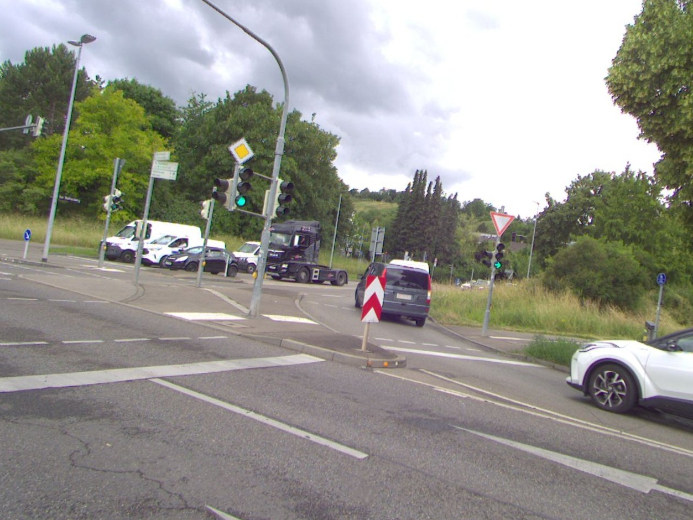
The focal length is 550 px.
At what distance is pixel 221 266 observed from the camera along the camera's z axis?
3013 cm

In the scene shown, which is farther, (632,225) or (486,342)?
(632,225)

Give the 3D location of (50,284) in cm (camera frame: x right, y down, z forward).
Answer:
(-722, 59, 1434)

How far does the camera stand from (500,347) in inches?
607

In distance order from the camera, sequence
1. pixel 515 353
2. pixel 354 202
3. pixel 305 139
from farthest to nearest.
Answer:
1. pixel 354 202
2. pixel 305 139
3. pixel 515 353

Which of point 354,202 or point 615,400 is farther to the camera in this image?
point 354,202

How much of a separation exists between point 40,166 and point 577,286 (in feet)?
145

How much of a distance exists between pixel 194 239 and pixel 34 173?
23.4 metres

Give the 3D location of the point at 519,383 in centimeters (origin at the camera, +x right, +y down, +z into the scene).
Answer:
(301, 205, 917)

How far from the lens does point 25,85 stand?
50.5 meters

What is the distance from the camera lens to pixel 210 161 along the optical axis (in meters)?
57.2

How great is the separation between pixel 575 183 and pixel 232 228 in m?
33.2

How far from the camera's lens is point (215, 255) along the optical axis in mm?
30231

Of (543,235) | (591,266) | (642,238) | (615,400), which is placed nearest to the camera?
(615,400)

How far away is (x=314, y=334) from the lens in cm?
1093

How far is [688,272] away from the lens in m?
33.1

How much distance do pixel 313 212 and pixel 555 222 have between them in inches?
1169

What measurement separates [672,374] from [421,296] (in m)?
10.6

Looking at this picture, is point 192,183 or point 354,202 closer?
point 192,183

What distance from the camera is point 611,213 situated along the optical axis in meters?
34.6

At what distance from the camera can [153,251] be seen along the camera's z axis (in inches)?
1221

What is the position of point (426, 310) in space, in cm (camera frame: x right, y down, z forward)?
(257, 156, 1720)

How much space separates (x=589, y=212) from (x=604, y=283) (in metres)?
17.1
